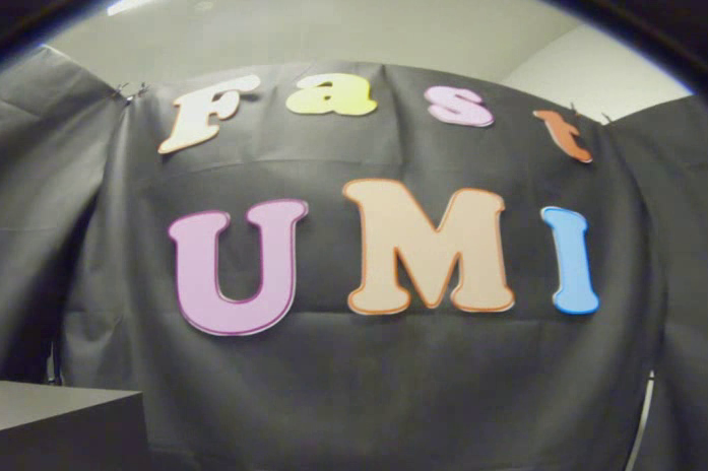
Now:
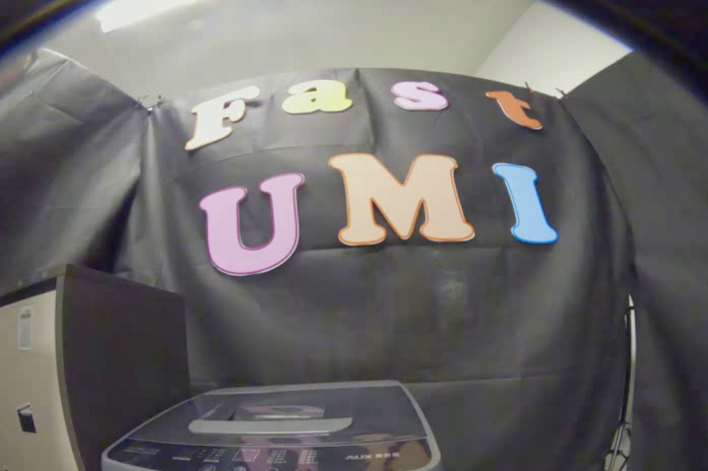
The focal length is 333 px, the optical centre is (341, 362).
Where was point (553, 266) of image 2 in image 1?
[588, 342]
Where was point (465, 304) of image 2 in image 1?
[489, 387]
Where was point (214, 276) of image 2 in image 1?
[185, 331]
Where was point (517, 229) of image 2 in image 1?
[560, 297]
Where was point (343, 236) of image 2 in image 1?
[356, 300]
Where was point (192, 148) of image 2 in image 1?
[167, 151]
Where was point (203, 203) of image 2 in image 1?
[173, 229]
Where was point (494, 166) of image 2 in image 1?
[543, 211]
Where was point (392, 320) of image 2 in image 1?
[403, 407]
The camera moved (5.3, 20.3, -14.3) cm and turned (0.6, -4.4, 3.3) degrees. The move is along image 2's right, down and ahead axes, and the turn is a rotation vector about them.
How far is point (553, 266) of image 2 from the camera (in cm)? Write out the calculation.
Match in image 1: (588, 342)
Lens distortion: too large to triangulate
Depth by eye ≈ 69.3 cm
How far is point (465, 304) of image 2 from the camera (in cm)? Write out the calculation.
Match in image 1: (489, 387)
Lens distortion: too large to triangulate
Depth by eye ≈ 72.2 cm
